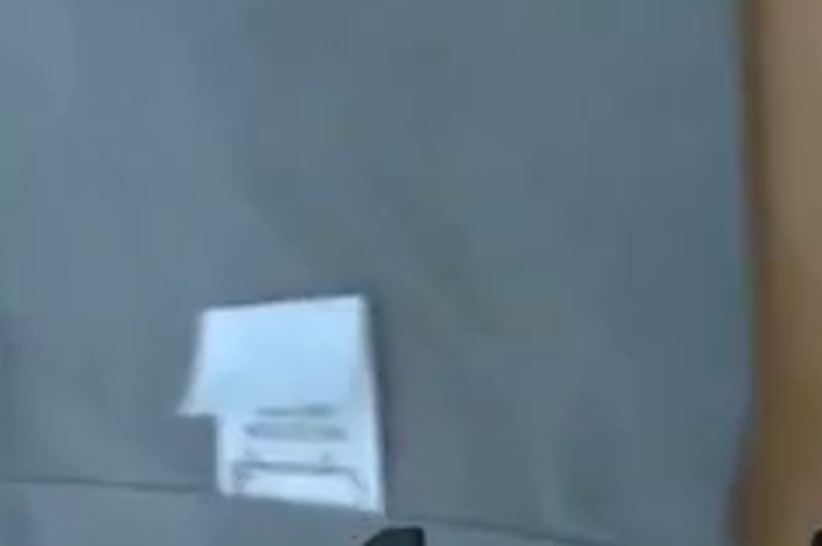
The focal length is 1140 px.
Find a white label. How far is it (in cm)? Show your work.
Pixel: (288, 404)
Edge pixels: (272, 303), (286, 502)
Apparent size = √((286 - 272)² + (502 - 303)²) = 199 px
True size ≈ 2.6 cm
Depth = focal length × true size / apparent size = 1140 × 2.6 / 199 = 14.9 cm
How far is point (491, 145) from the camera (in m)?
0.127
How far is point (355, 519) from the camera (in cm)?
14.3
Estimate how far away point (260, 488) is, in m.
0.148
